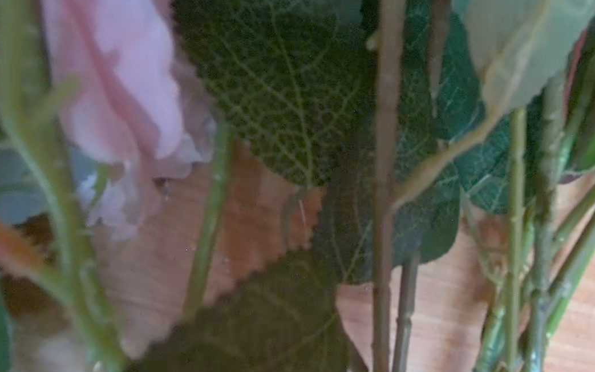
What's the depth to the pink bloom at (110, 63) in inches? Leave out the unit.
2.7

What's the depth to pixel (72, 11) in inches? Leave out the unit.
2.6

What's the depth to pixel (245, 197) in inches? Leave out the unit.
4.5

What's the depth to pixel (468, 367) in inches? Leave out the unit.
4.8

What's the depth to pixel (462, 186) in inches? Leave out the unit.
4.4

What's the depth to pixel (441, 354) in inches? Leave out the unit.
4.7

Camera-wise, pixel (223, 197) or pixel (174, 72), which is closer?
pixel (174, 72)

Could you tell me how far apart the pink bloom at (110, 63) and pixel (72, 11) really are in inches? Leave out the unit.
0.3

